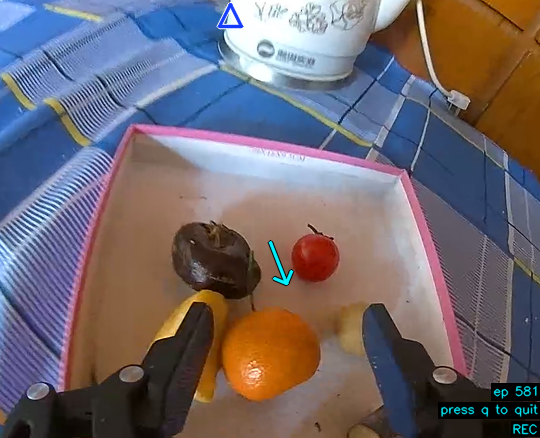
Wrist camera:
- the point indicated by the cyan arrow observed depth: 18cm.
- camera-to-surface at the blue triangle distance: 29cm.
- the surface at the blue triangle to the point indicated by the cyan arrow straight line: 27cm.
